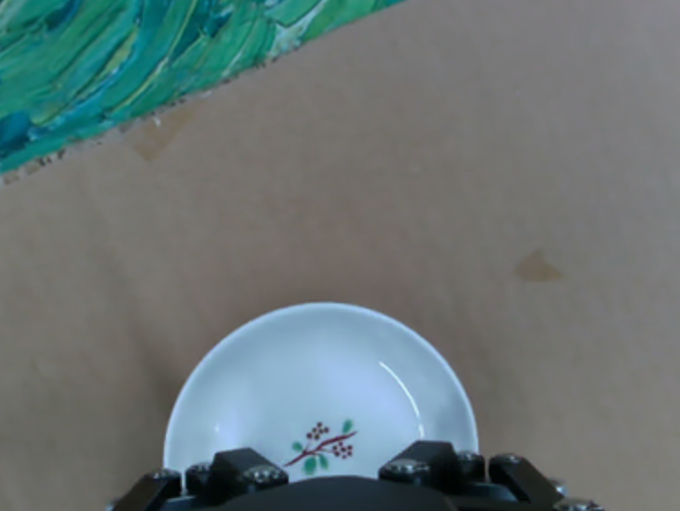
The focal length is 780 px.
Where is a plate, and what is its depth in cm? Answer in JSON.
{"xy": [323, 385], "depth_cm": 25.6}
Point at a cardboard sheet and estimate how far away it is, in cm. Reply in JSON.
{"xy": [615, 114], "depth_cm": 29.4}
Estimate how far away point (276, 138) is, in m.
0.282
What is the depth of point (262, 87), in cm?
28.1
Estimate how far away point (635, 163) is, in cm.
29.6
